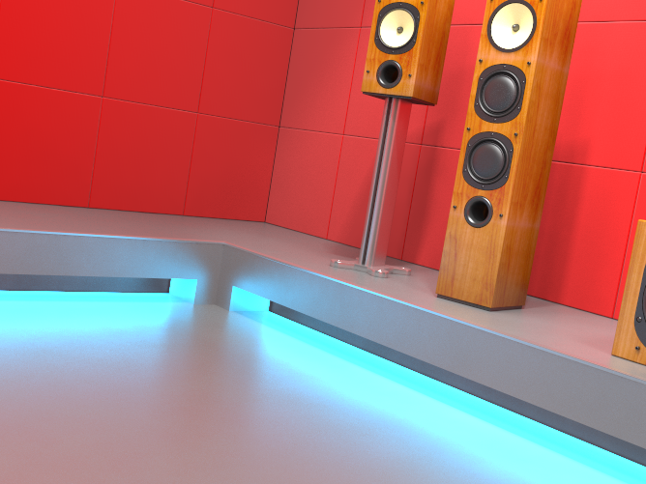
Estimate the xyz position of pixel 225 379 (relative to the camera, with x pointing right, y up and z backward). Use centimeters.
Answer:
(-27, -38, -236)

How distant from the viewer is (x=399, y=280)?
121 inches

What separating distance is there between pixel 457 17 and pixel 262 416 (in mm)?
2099

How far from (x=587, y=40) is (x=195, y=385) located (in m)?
1.87

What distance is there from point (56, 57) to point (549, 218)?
6.94 feet

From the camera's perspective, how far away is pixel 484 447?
7.04 ft

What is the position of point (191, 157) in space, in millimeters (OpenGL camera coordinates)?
(-632, 406, -4104)

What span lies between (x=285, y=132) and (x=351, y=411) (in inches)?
92.1

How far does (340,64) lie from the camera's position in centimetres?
407

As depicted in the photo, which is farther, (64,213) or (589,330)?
(64,213)

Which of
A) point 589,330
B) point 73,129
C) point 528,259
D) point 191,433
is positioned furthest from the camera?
point 73,129

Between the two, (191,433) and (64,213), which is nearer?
(191,433)

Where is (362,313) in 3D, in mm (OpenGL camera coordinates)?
(124, -227, -2740)

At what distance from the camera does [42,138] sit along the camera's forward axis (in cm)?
361

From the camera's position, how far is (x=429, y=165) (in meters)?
3.62

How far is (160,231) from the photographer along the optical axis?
11.1ft

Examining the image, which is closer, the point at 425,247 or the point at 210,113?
the point at 425,247

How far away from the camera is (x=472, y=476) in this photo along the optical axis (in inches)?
75.9

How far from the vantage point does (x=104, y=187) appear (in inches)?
151

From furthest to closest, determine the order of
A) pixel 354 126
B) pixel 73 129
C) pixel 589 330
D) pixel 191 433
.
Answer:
pixel 354 126 > pixel 73 129 > pixel 589 330 > pixel 191 433

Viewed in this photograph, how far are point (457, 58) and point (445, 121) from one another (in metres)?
0.26

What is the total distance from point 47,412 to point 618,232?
1.99m

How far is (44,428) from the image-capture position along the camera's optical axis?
1.77 metres
